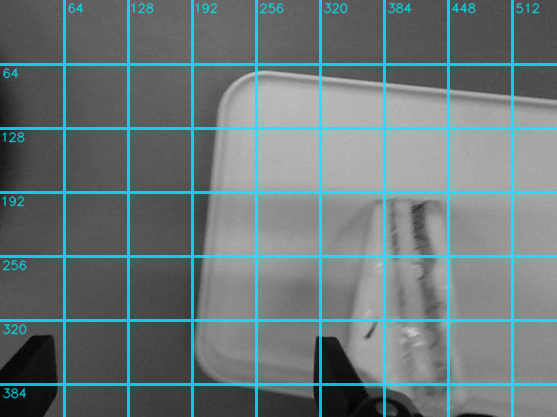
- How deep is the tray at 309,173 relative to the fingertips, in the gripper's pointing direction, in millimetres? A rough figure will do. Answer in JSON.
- {"estimate_mm": 194}
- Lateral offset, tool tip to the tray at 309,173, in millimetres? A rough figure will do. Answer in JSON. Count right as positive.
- {"right_mm": 83}
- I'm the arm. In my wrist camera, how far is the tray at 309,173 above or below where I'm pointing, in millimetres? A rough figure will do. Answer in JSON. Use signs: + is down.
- {"down_mm": -43}
